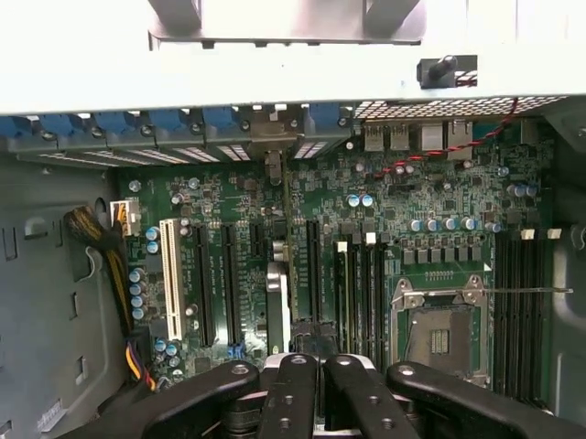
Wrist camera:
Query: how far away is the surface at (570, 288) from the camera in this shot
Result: roughly 26.9cm
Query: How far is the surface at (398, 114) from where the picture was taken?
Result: roughly 21.8cm
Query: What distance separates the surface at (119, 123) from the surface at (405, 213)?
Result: roughly 20.2cm
